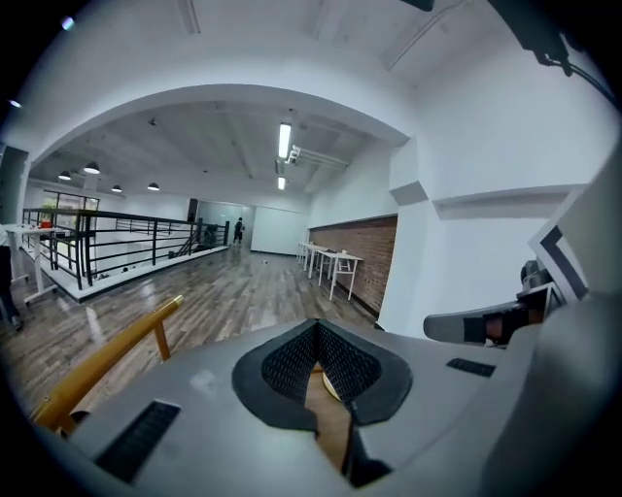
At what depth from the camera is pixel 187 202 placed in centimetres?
449.3

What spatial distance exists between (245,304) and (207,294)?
604mm

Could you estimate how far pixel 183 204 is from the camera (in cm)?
451.5

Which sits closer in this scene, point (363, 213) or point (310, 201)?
point (363, 213)

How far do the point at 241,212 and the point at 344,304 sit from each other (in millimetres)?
5105

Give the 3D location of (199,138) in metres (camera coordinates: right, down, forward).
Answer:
(-3.070, -2.965, 2.809)

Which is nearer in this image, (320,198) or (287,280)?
(287,280)

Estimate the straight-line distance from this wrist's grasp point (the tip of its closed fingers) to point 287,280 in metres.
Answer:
3.154

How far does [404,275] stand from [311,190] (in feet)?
17.174

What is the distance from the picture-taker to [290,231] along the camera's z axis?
19.004ft

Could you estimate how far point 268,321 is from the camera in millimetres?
1496

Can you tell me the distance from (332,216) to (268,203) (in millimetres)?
3018

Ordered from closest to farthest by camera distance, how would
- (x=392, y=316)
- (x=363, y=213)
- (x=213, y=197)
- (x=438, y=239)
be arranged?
(x=438, y=239) → (x=392, y=316) → (x=363, y=213) → (x=213, y=197)

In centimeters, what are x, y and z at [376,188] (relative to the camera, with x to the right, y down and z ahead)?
(93.1, -89.4, 202.6)

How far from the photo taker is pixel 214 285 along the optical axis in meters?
2.100

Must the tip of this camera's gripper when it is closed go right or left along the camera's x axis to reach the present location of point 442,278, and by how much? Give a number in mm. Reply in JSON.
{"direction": "right", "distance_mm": 1168}

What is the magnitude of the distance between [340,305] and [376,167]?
7.316 ft

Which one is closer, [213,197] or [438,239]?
[438,239]

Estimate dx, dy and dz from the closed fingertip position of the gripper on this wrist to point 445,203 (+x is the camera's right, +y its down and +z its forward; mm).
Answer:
(1191, -467, 946)

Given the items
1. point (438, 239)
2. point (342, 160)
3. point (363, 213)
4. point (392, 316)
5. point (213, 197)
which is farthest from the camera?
point (213, 197)

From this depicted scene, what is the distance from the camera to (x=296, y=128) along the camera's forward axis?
2.461 meters

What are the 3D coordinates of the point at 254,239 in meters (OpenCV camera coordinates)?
(-2.321, -0.355, 5.469)

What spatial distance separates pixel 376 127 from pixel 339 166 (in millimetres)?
2150

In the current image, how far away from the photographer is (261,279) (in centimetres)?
290.7

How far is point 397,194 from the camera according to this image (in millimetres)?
1394

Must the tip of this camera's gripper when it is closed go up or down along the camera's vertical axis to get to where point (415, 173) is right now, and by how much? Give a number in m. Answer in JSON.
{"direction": "up", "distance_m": 0.734}

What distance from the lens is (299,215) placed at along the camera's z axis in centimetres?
584.8
